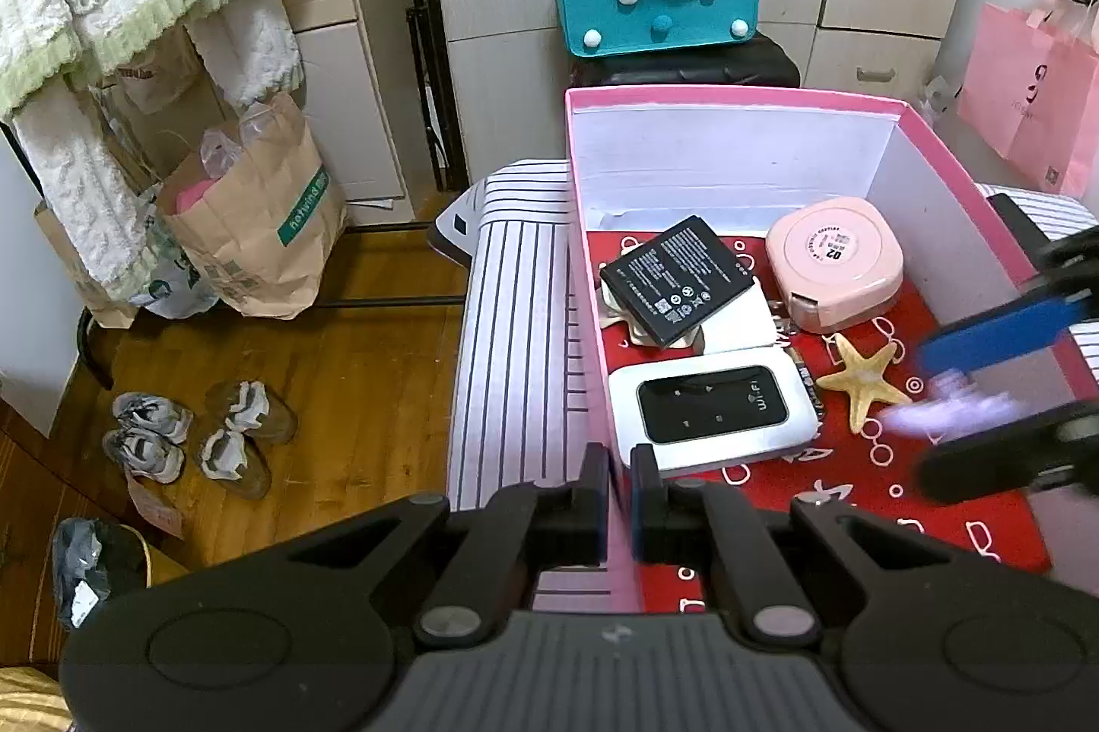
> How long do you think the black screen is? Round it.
7 centimetres
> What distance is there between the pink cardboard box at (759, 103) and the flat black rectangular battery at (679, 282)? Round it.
11 centimetres
